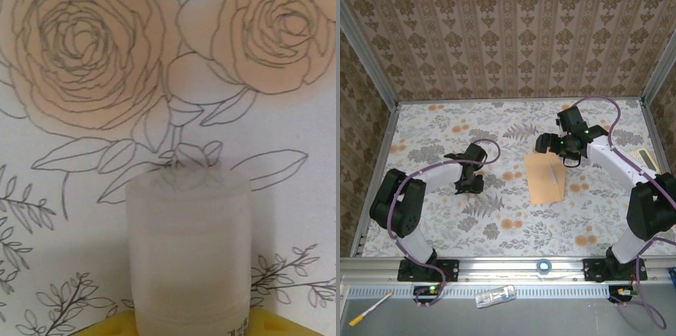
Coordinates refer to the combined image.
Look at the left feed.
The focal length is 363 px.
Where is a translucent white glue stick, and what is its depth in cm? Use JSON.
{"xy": [186, 254], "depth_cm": 6.5}
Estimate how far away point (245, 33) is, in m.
0.078
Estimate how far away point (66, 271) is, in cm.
9.4
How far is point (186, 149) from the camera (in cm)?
8.5
